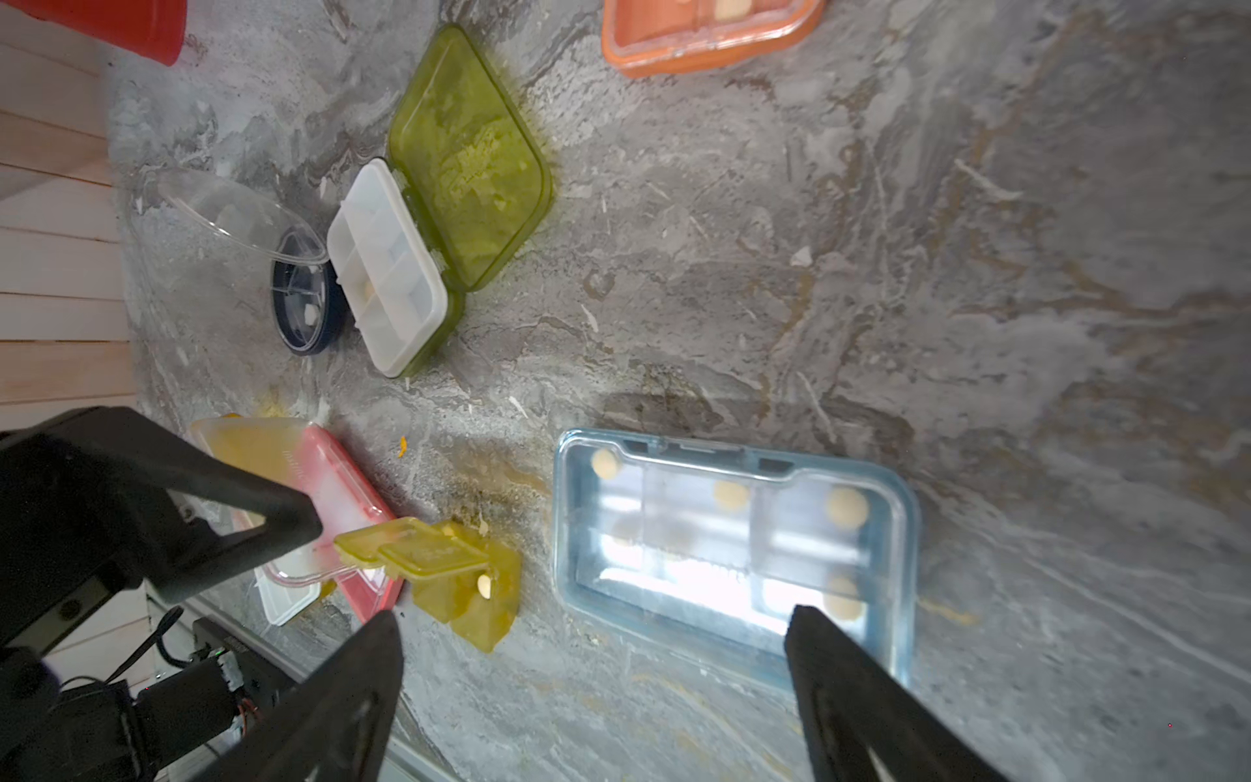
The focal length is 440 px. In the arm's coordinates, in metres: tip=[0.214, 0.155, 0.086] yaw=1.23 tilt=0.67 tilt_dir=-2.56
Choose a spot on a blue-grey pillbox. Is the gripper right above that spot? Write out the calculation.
Blue-grey pillbox: at (735, 541)
Where the gripper would land: (709, 526)
Error right in the picture ≈ 0.009 m
Error up in the picture ≈ -0.003 m
Picture right, in the arm's axes = (cos(yaw), sin(yaw)) = (cos(1.23), sin(1.23)) = (0.334, 0.942)
Picture up, in the arm's axes = (-sin(yaw), cos(yaw)) = (-0.942, 0.334)
Move = error right × picture right + error up × picture up = 0.009 × (0.334, 0.942) + (-0.003) × (-0.942, 0.334) = (0.006, 0.007) m
New position = tip + move = (0.214, 0.155) + (0.006, 0.007) = (0.220, 0.162) m
Length of the move = √(0.006² + 0.007²) = 0.009 m
Lined up (within 0.02 m)? 0.009 < 0.02, so yes
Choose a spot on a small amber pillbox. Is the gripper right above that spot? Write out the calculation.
Small amber pillbox: at (472, 595)
Where the gripper would land: (709, 526)
Error right in the picture ≈ -0.108 m
Error up in the picture ≈ -0.050 m
Picture right, in the arm's axes = (cos(yaw), sin(yaw)) = (cos(1.23), sin(1.23)) = (0.334, 0.942)
Picture up, in the arm's axes = (-sin(yaw), cos(yaw)) = (-0.942, 0.334)
Move = error right × picture right + error up × picture up = -0.108 × (0.334, 0.942) + (-0.050) × (-0.942, 0.334) = (0.011, -0.118) m
New position = tip + move = (0.214, 0.155) + (0.011, -0.118) = (0.225, 0.037) m
Length of the move = √(0.011² + (-0.118)²) = 0.119 m
Lined up (within 0.02 m)? 0.119 ≥ 0.02, so no
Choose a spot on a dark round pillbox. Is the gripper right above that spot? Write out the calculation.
Dark round pillbox: at (303, 305)
Where the gripper would land: (709, 526)
Error right in the picture ≈ -0.250 m
Error up in the picture ≈ 0.081 m
Picture right, in the arm's axes = (cos(yaw), sin(yaw)) = (cos(1.23), sin(1.23)) = (0.334, 0.942)
Picture up, in the arm's axes = (-sin(yaw), cos(yaw)) = (-0.942, 0.334)
Move = error right × picture right + error up × picture up = -0.250 × (0.334, 0.942) + 0.081 × (-0.942, 0.334) = (-0.160, -0.208) m
New position = tip + move = (0.214, 0.155) + (-0.160, -0.208) = (0.054, -0.053) m
Length of the move = √((-0.160)² + (-0.208)²) = 0.262 m
Lined up (within 0.02 m)? 0.262 ≥ 0.02, so no
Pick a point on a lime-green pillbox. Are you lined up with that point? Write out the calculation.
Lime-green pillbox: at (472, 155)
Where the gripper would land: (709, 526)
Error right in the picture ≈ -0.120 m
Error up in the picture ≈ 0.143 m
Picture right, in the arm's axes = (cos(yaw), sin(yaw)) = (cos(1.23), sin(1.23)) = (0.334, 0.942)
Picture up, in the arm's axes = (-sin(yaw), cos(yaw)) = (-0.942, 0.334)
Move = error right × picture right + error up × picture up = -0.120 × (0.334, 0.942) + 0.143 × (-0.942, 0.334) = (-0.175, -0.065) m
New position = tip + move = (0.214, 0.155) + (-0.175, -0.065) = (0.039, 0.090) m
Length of the move = √((-0.175)² + (-0.065)²) = 0.187 m
Lined up (within 0.02 m)? 0.187 ≥ 0.02, so no
